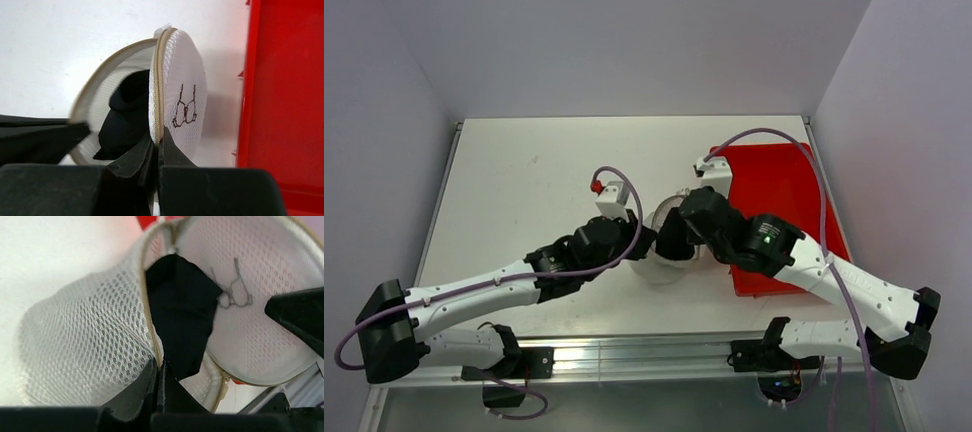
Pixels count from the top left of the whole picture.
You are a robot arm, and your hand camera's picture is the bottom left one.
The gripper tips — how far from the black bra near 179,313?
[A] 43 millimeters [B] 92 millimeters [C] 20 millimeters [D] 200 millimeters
[A] 43 millimeters
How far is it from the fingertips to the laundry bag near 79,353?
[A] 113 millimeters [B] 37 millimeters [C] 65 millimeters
[C] 65 millimeters
